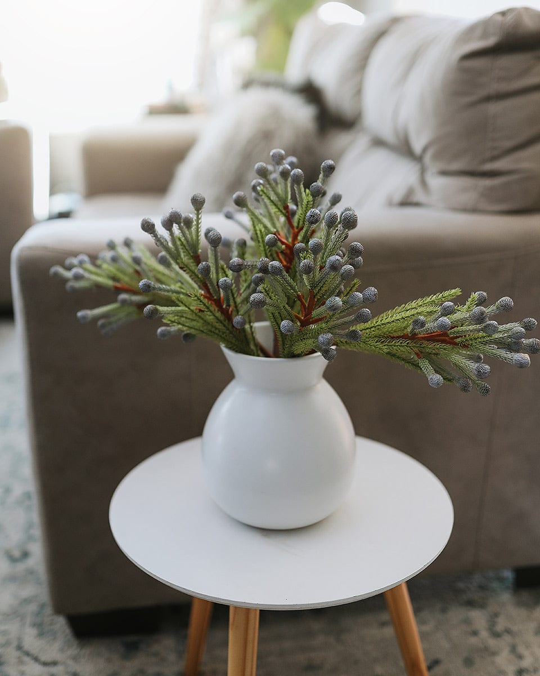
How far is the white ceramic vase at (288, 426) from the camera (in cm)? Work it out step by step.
Edges: (278, 358), (278, 529)
Physical size ≈ 17.5 cm
Size in the image = 529 - 358 = 171 px
Focal length ≈ 670 px
Distance = focal length × physical size / size in the image = 670 × 17.5 / 171 = 68.6 cm
